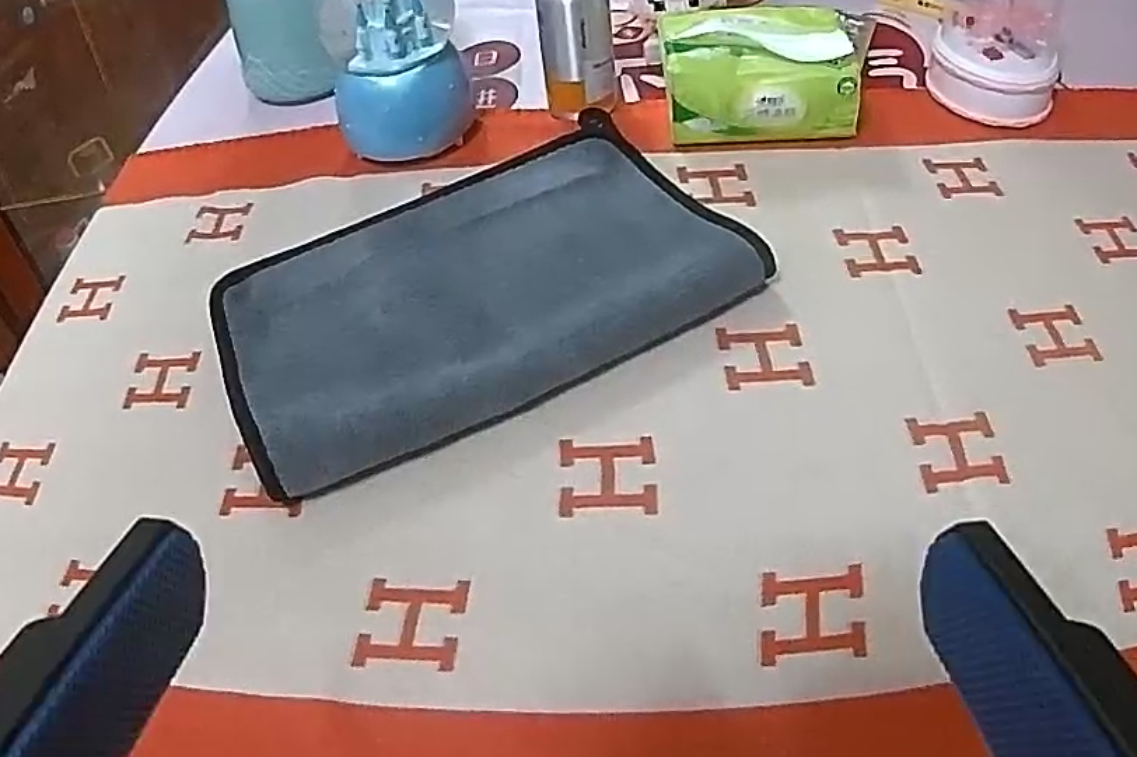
1. Once the photo is flipped top to bottom, which side of the frame holds the tissue pack, left or right? Format: JSON
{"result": "right"}
2. If only the right half of the picture were blacked out, would the tissue pack be mostly blacked out too? Format: JSON
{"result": "yes"}
